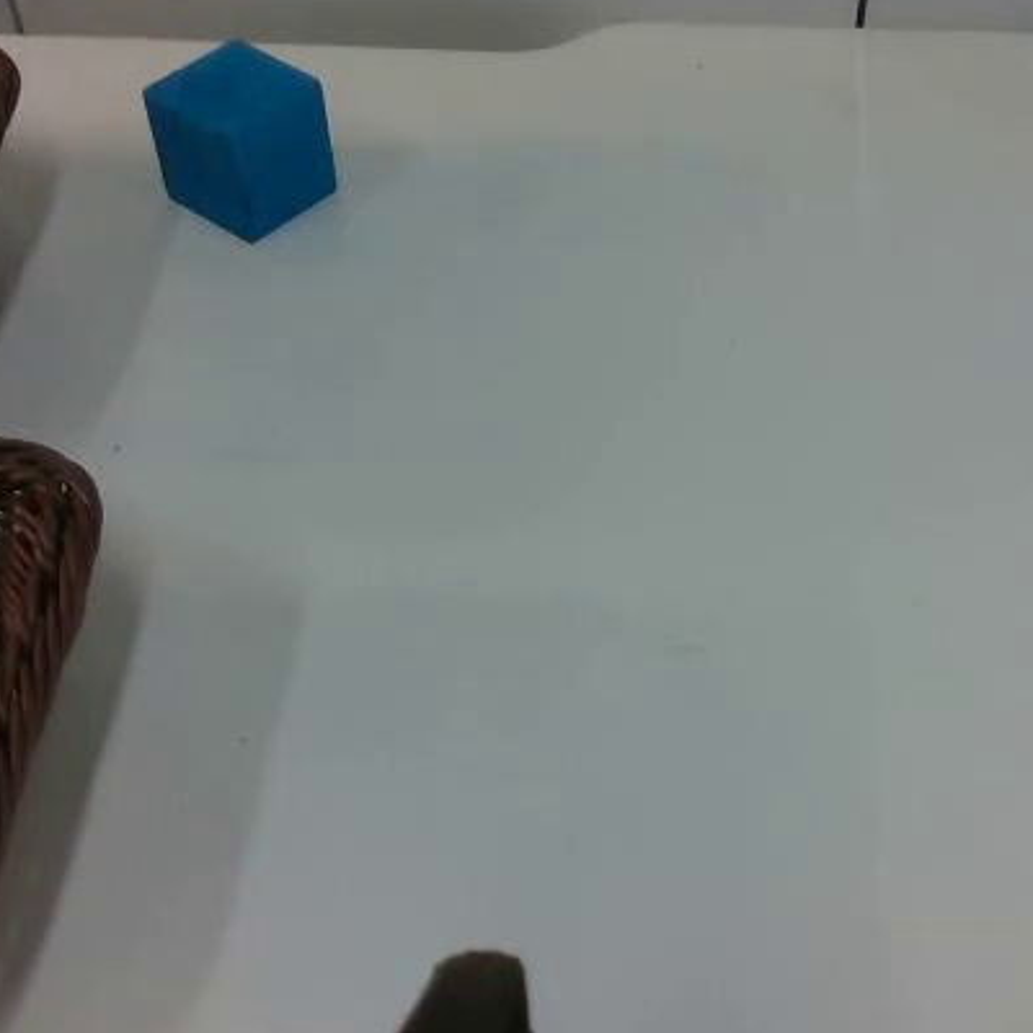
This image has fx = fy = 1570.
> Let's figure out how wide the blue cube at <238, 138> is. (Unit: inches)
about 2.9 in
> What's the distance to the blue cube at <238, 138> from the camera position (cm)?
about 59.3 cm
